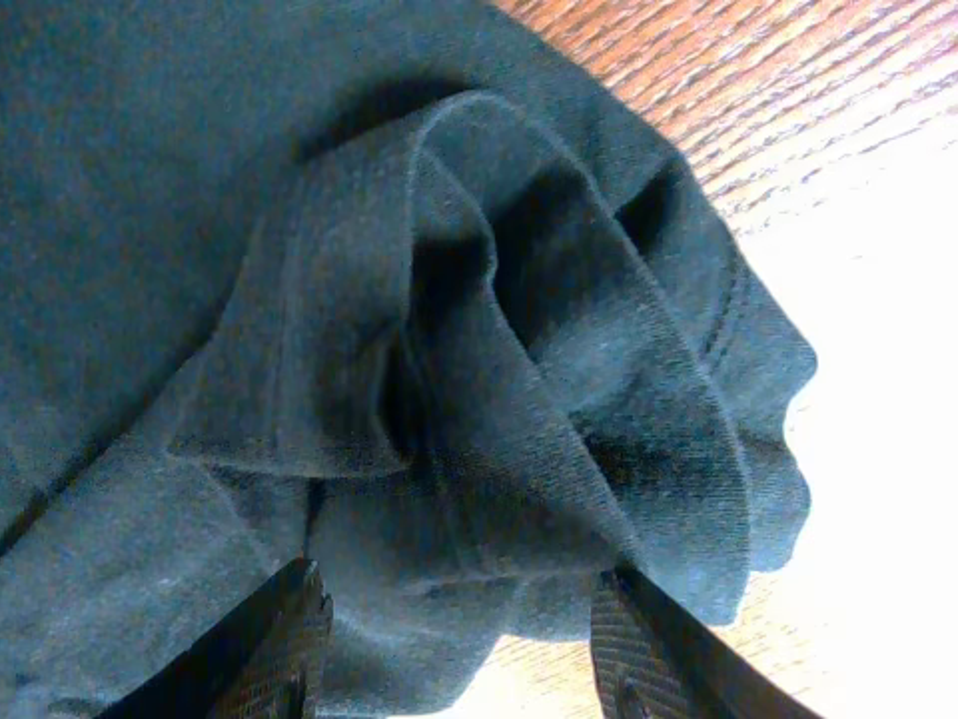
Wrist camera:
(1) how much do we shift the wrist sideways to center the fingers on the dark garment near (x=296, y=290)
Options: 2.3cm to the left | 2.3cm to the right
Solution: 2.3cm to the left
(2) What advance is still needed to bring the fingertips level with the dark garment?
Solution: 1.7cm.
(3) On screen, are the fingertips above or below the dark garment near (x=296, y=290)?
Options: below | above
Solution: below
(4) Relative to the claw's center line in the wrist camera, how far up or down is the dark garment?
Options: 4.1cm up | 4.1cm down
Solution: 4.1cm up
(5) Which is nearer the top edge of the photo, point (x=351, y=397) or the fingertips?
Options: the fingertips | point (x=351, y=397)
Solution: point (x=351, y=397)
